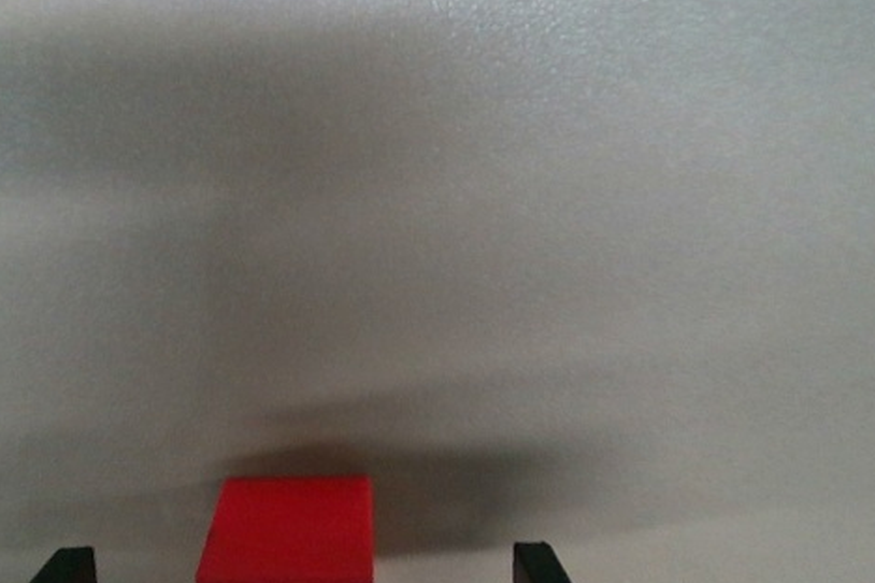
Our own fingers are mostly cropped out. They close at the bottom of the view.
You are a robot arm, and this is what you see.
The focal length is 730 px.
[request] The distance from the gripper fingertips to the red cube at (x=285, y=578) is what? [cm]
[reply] About 2.0 cm from the red cube at (x=285, y=578).
